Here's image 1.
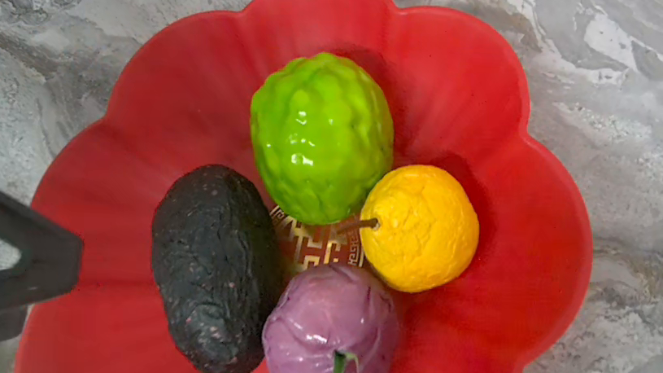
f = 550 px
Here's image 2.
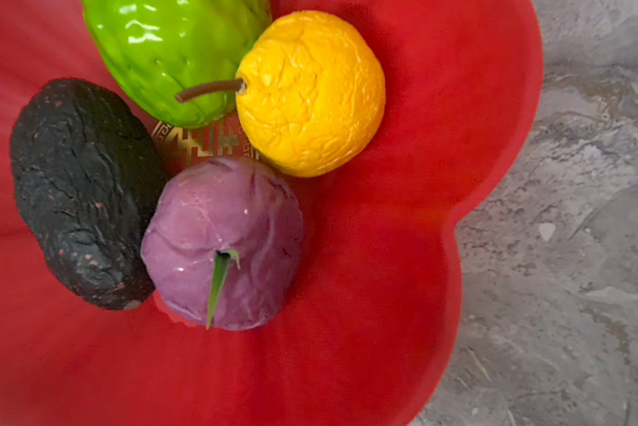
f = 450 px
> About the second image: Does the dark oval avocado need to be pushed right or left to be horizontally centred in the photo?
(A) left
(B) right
B
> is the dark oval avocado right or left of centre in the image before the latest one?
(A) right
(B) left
B
